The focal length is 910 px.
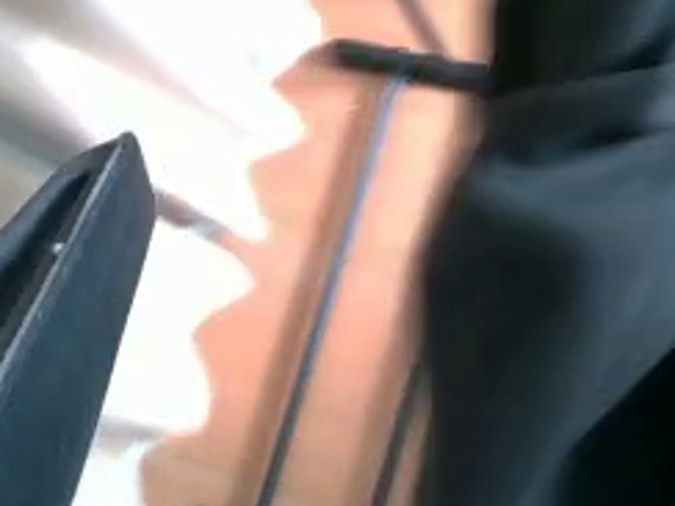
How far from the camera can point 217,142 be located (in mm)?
1385

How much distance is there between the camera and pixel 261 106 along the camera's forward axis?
1.397 metres

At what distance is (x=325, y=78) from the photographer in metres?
1.462

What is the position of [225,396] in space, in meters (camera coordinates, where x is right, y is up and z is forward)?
(-0.166, -0.218, 1.414)

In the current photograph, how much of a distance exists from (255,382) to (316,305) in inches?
5.90

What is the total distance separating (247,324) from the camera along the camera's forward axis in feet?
4.680

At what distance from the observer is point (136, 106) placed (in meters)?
1.183

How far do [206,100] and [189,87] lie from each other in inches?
2.07

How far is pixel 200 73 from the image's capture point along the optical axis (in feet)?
4.037

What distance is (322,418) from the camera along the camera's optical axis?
134.6cm

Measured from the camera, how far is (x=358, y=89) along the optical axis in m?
1.435

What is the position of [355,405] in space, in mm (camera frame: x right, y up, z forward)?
(31, -220, 1332)

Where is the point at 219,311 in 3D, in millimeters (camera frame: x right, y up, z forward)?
(-179, -89, 1448)

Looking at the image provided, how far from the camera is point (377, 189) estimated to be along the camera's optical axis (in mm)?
1388

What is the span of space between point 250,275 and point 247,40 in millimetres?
365
